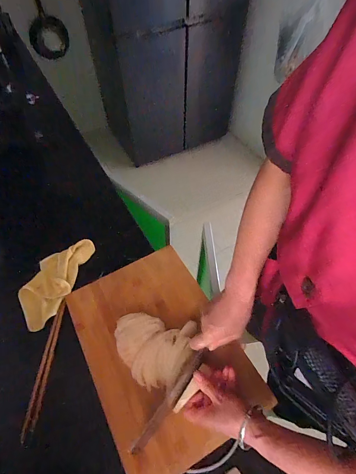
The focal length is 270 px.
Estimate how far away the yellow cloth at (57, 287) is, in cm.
58.5
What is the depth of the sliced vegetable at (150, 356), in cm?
48.2
